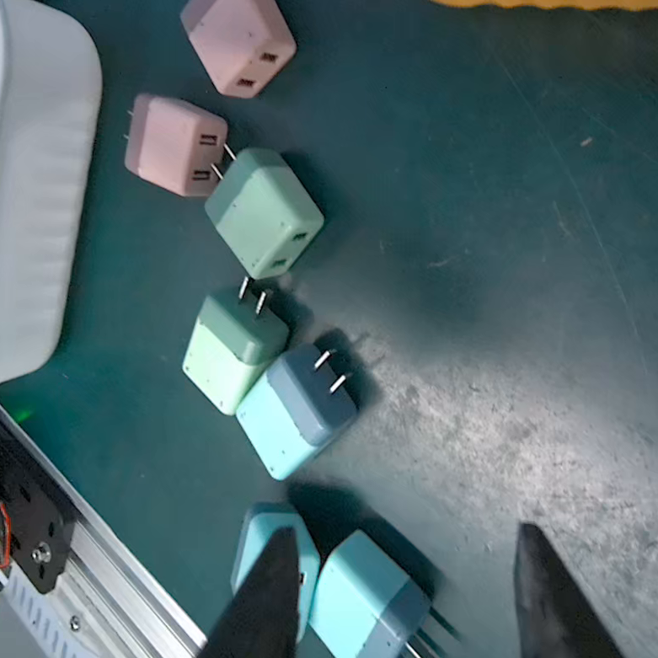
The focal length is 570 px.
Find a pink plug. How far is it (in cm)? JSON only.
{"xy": [233, 19], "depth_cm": 26.2}
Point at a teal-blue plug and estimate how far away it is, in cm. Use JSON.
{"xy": [368, 613], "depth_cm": 24.3}
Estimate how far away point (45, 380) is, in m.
0.395
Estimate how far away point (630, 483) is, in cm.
21.2
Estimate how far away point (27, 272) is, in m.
0.340
